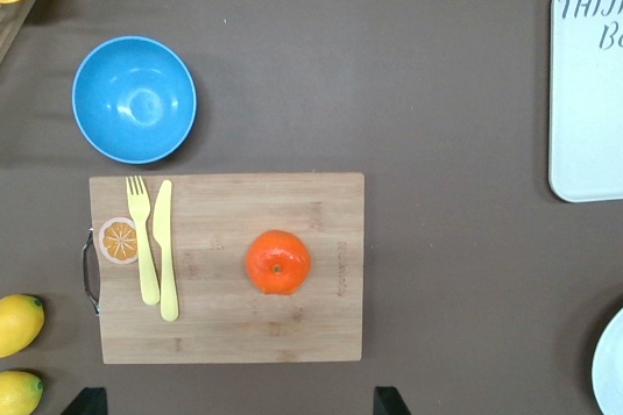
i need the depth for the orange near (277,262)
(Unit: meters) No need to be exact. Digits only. 0.49
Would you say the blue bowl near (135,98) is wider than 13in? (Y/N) N.
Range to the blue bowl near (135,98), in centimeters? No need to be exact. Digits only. 52
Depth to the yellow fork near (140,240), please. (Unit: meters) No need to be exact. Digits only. 0.54
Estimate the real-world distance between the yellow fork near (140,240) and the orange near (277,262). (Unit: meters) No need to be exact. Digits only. 0.17
